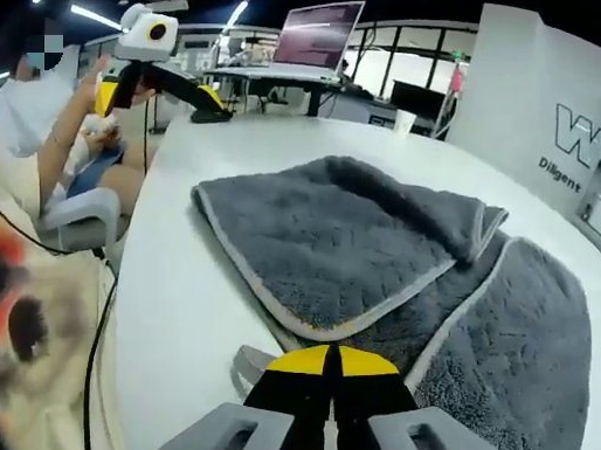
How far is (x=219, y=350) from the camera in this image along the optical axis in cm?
11.2

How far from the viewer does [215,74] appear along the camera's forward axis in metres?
0.56

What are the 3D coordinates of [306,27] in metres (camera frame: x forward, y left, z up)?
(0.583, -0.002, 0.609)

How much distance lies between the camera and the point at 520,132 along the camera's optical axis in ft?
5.21

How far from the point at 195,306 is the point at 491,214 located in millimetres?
300

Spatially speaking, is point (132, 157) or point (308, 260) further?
point (132, 157)

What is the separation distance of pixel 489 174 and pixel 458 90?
6.669 ft

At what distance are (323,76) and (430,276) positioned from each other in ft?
1.78

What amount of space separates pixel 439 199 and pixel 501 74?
2.74 metres

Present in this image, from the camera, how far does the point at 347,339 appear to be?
123mm

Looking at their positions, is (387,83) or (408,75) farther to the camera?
(387,83)

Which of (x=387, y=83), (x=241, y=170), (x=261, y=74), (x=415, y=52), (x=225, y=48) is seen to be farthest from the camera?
(x=225, y=48)

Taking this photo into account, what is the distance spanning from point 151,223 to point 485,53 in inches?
121.32

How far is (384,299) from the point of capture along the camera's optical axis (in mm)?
141

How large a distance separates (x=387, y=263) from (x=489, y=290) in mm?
95

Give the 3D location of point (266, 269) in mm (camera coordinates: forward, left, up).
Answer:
(157, 22, -28)

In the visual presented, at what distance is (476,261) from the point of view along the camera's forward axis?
0.619 feet

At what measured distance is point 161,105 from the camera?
281.1cm

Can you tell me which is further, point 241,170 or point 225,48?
point 225,48

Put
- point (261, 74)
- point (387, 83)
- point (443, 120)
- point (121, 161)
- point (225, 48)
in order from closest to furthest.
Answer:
point (261, 74) → point (121, 161) → point (443, 120) → point (387, 83) → point (225, 48)

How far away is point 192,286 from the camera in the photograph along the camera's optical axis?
0.14 meters

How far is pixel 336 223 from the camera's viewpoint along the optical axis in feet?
0.68

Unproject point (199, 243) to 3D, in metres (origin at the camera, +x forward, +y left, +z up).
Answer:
(0.179, 0.078, -0.014)
